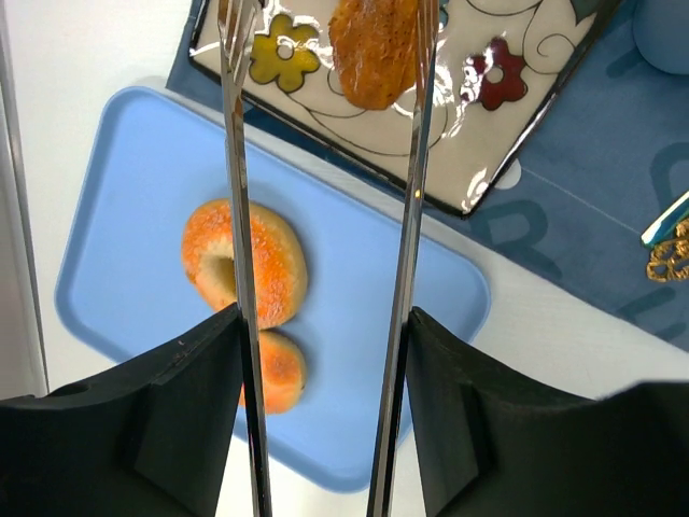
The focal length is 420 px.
### sideways move needed to align with the blue tray at (125,298)?
Left: 0.175 meters

### How far should I advance the hand so its fingertips are level with the small round pastry at (283,365)?
0.052 meters

### What is the projected distance from the fingertips to the blue tray at (125,298) along the approach direction?
0.117 meters

### How far do I shift left or right to line up with the small round pastry at (283,365)?
Left: 0.035 meters

